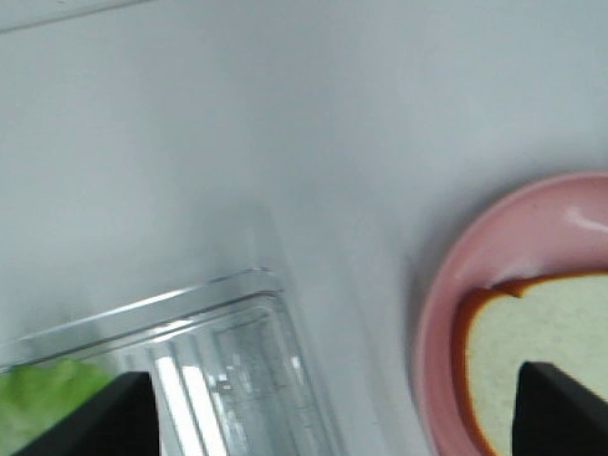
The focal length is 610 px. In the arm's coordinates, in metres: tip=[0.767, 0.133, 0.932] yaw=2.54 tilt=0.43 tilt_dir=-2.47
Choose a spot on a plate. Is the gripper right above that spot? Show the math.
Plate: pixel (578, 220)
Going straight down, the gripper lands at: (272, 326)
Offset right in the image ≈ 0.166 m
Offset up in the image ≈ 0.059 m
Image right, in the arm's axes = (cos(yaw), sin(yaw)) = (cos(2.54), sin(2.54)) = (-0.824, 0.566)
Image up, in the arm's axes = (-sin(yaw), cos(yaw)) = (-0.566, -0.824)
Move = offset right × image right + offset up × image up = 0.166 × (-0.824, 0.566) + 0.059 × (-0.566, -0.824) = (-0.170, 0.045) m
Target = tip + move = (0.767, 0.133) + (-0.170, 0.045) = (0.597, 0.178) m
Distance to move = √((-0.170)² + 0.045²) = 0.176 m
Lined up (within 0.02 m)? 0.176 ≥ 0.02, so no
